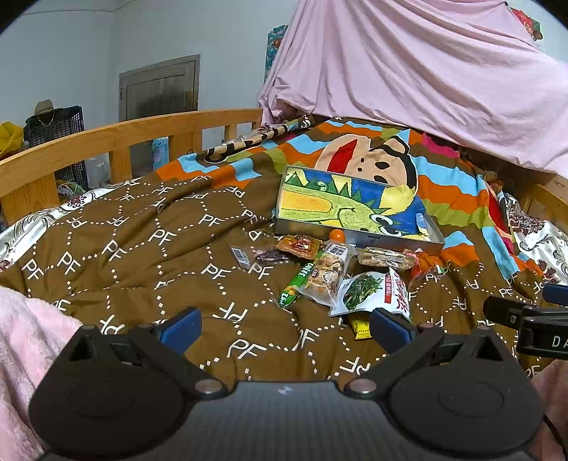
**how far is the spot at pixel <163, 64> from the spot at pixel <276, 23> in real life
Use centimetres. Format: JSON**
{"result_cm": 88.3}

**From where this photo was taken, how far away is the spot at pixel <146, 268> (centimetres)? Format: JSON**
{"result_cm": 31.1}

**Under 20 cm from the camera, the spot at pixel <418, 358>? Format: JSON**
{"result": true}

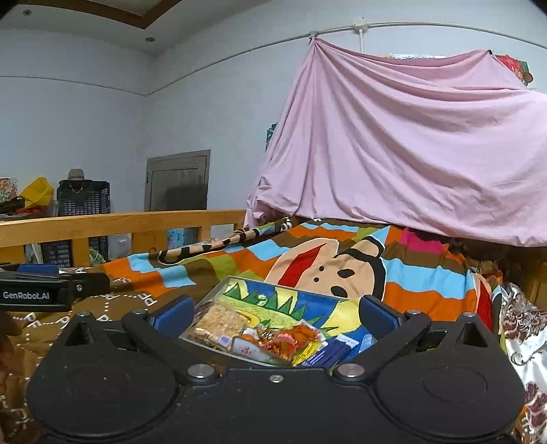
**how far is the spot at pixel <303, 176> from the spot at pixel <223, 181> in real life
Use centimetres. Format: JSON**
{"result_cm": 72.3}

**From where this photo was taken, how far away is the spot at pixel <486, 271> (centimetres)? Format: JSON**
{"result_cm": 55.1}

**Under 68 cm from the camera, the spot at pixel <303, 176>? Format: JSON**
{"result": false}

